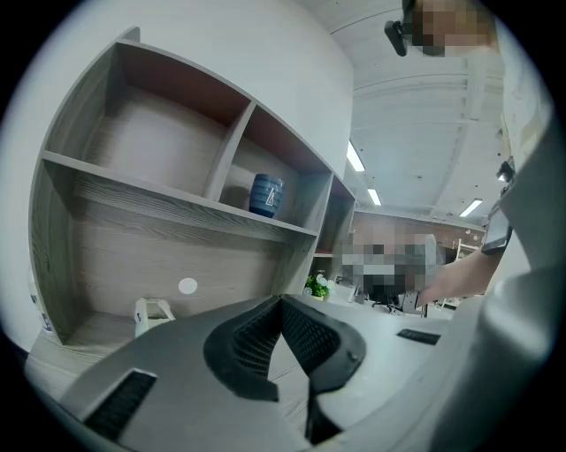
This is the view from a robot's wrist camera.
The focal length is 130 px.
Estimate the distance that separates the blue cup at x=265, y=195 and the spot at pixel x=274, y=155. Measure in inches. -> Close to 7.5 in.
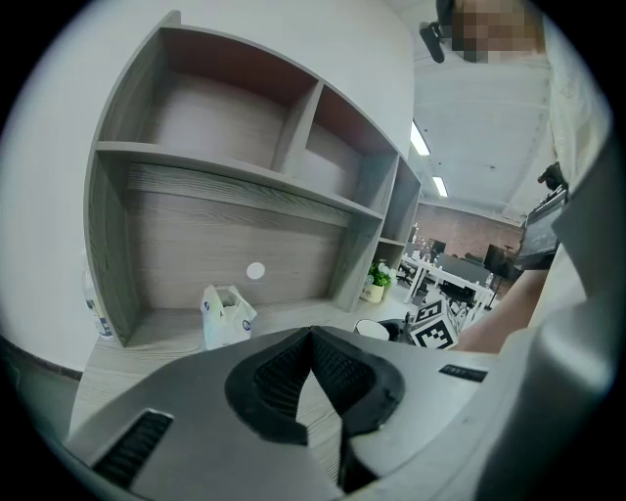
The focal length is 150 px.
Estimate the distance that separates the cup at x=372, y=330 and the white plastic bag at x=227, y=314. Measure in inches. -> Close to 12.0 in.
